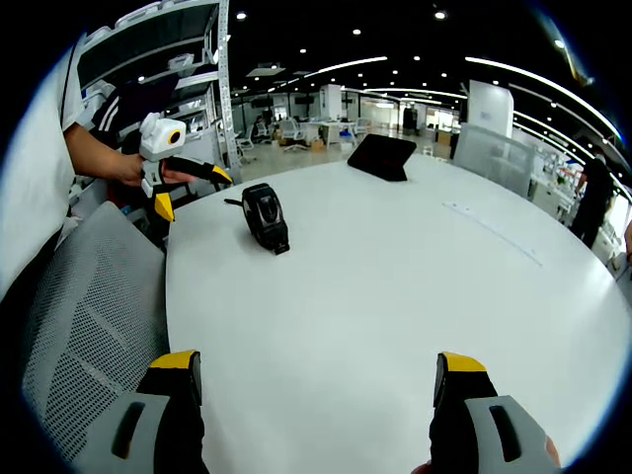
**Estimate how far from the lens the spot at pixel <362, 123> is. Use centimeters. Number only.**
453.0

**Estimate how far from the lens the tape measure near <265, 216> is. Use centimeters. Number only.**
28.6

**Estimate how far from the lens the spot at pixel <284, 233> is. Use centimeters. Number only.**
30.5

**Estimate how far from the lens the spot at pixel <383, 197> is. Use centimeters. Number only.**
43.8

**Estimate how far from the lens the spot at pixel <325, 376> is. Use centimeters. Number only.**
15.6

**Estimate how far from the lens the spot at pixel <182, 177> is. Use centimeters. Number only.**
31.3

